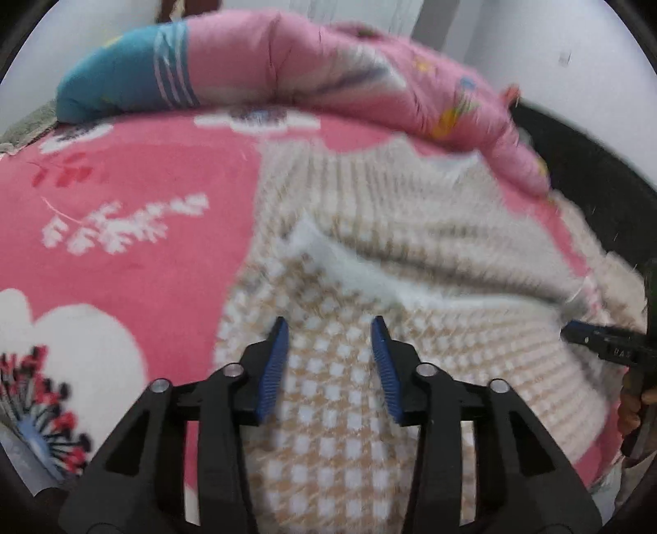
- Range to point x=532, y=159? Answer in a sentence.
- That's 0.608 m.
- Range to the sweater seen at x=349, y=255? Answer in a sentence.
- That's 0.153 m.
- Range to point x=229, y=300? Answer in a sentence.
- That's 0.130 m.
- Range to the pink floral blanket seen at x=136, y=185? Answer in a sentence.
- That's 0.192 m.
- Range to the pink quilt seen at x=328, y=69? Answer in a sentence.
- That's 0.448 m.
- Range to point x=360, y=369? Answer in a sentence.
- That's 0.121 m.
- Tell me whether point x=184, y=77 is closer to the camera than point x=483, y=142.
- Yes.
